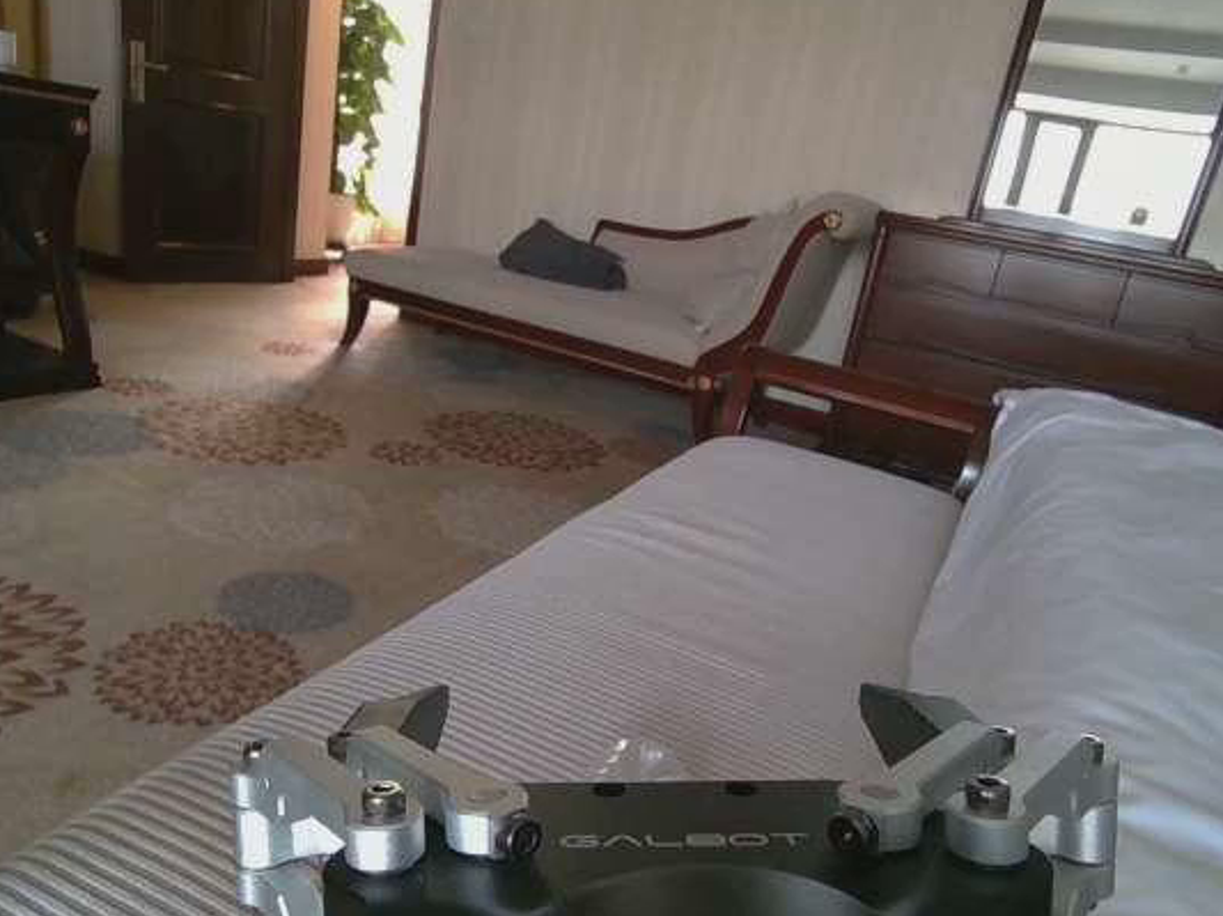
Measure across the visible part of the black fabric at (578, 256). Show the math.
Actual size ≈ 44.1 cm
Endpoints: (513, 242), (623, 267)
Apparent size = √((623 − 513)² + (267 − 242)²) = 113 px
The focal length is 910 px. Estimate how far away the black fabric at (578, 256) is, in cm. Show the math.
Distance from the camera = focal length × actual size / apparent size = 910 × 44.1 / 113 = 355.1 cm
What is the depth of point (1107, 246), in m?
2.74
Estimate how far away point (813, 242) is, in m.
2.76
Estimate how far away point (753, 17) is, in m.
3.35
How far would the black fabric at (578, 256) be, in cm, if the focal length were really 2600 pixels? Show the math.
Distance from the camera = focal length × actual size / apparent size = 2600 × 44.1 / 113 = 1014.7 cm
